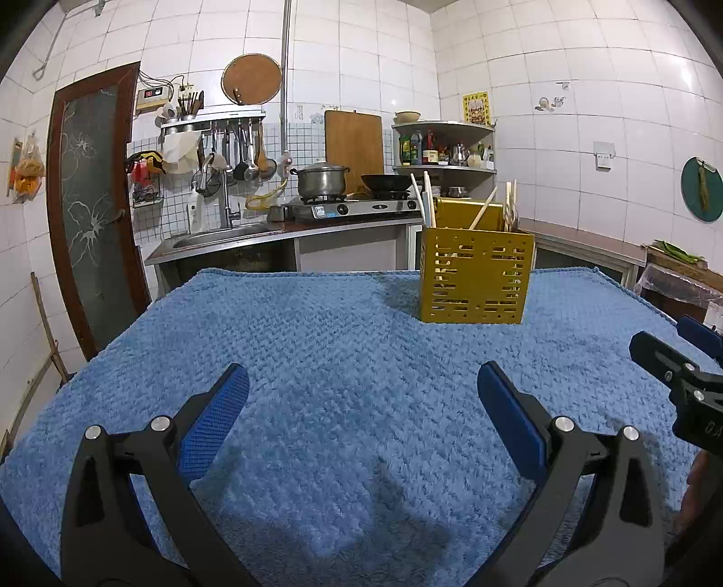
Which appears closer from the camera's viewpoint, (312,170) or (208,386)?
(208,386)

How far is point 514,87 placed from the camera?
133.2 centimetres

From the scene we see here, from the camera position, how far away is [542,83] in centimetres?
114.5

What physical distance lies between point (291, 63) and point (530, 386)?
1917 mm

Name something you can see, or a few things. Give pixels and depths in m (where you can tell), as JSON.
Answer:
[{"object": "pot", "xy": [323, 179], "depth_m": 1.262}, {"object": "sink", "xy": [217, 234]}, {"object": "wooden cutting board", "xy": [353, 145], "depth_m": 1.657}]

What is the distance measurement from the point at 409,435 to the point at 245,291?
0.396 meters

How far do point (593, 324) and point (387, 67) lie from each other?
2.131 m

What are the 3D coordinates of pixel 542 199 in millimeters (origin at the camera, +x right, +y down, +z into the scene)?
(1169, -572, 1460)

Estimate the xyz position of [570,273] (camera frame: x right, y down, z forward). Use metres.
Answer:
(0.525, -0.037, 0.557)

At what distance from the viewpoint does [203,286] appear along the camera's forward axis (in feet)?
1.624

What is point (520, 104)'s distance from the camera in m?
1.349

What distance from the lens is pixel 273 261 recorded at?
3.825 feet

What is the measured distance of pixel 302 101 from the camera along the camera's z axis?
4.631ft

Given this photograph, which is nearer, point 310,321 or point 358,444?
point 358,444

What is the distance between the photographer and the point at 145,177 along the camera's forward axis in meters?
1.054

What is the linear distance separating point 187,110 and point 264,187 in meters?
0.661

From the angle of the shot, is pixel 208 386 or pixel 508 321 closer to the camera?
pixel 208 386

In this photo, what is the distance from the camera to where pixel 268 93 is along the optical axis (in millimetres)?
1269
